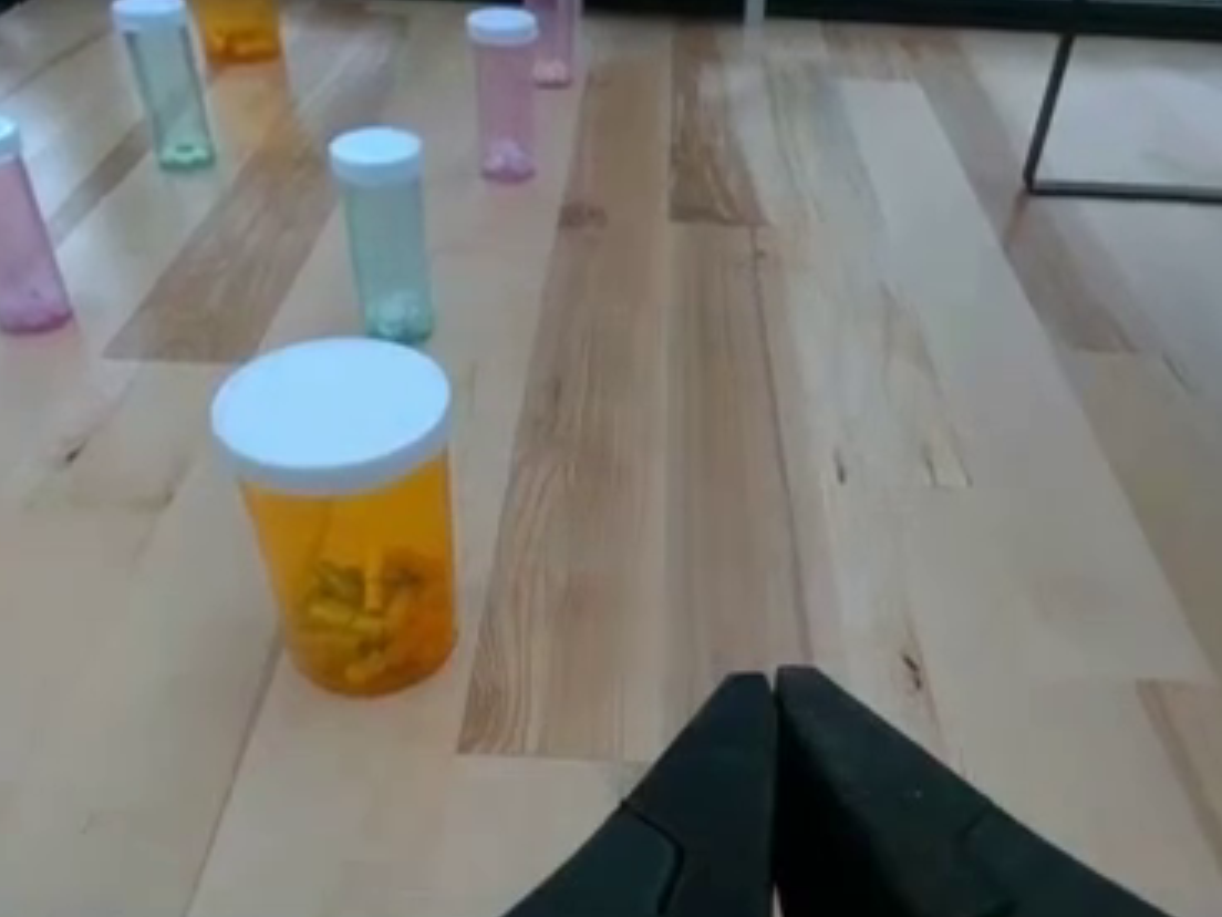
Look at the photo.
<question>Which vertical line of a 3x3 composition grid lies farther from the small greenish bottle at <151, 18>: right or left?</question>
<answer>Right.</answer>
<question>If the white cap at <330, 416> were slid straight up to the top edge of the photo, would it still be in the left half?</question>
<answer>Yes.</answer>
